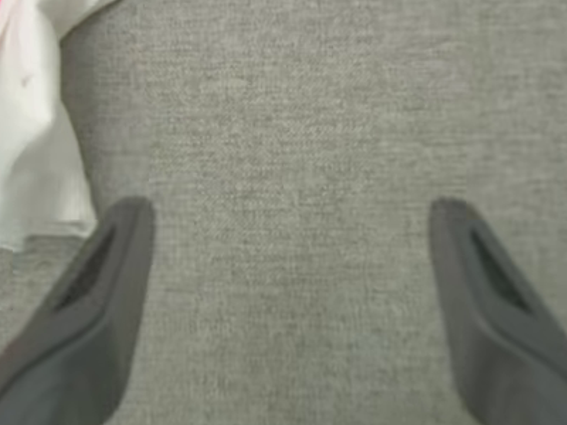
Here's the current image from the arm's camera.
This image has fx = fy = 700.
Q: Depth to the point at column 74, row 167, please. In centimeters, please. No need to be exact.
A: Roughly 17 centimeters.
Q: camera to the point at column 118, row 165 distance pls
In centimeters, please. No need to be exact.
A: Roughly 18 centimeters.
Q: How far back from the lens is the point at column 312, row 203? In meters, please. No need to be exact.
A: Roughly 0.17 meters.
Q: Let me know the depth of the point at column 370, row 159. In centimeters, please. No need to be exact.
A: Roughly 17 centimeters.
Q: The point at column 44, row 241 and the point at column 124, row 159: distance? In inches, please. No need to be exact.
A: Roughly 1 inch.
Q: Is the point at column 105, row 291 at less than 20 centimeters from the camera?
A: Yep.
